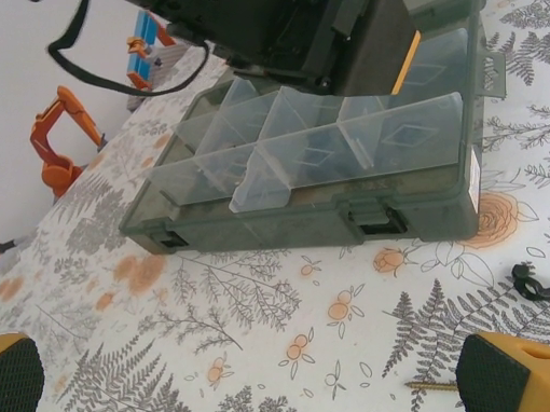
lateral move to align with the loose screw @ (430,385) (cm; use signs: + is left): -9
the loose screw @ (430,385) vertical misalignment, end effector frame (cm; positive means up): -10
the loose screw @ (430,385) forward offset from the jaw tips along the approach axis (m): 0.08
